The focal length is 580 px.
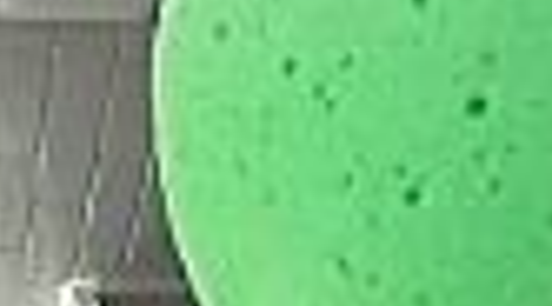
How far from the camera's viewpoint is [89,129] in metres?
0.828

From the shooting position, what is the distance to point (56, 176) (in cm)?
84.4

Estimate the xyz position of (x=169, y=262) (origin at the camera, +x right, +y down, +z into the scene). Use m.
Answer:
(-0.188, 0.196, 1.028)

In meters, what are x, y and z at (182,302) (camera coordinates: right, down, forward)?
(-0.169, 0.274, 1.050)

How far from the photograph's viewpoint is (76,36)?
0.756 m

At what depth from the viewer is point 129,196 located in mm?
915

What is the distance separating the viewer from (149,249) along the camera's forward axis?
99.3 centimetres

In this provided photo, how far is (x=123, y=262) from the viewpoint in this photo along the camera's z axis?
38.71 inches

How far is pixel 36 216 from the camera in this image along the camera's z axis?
2.836ft

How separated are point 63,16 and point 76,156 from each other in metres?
0.301

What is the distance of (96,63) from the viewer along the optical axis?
2.569ft

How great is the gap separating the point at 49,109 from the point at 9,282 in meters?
0.304

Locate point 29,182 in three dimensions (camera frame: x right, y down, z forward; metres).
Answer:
(-0.345, 0.043, 0.832)

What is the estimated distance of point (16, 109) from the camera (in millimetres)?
772
